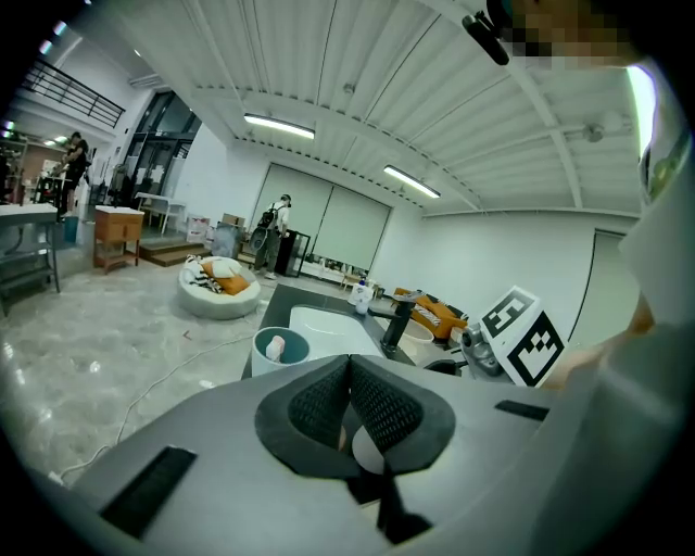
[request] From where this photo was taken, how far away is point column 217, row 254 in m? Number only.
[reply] 3.1
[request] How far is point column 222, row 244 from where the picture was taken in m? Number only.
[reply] 3.1
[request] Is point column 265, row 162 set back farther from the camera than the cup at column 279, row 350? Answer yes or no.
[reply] yes
